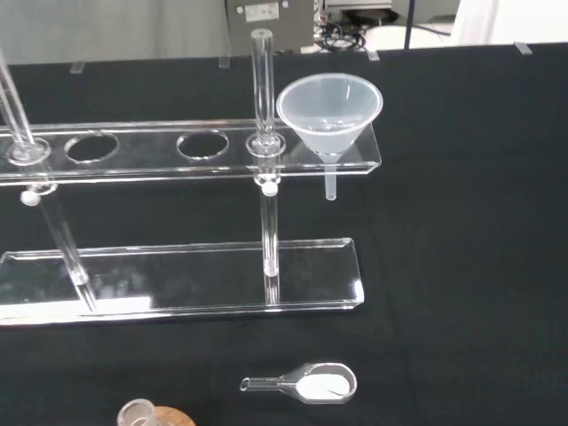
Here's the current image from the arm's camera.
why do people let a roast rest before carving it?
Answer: resting helps the meat hold onto its juices when it's cut.
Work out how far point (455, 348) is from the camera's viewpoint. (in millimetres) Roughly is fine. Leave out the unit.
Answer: 541
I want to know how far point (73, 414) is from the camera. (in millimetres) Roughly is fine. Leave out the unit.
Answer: 491
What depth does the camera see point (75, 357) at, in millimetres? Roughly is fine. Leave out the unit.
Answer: 534
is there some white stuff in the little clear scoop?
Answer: yes, there is
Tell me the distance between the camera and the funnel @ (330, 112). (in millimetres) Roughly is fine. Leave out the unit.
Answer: 490
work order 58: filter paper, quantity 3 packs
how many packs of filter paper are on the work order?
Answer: 3 packs
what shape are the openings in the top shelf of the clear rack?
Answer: round
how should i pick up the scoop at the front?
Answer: by the handle, keeping it level
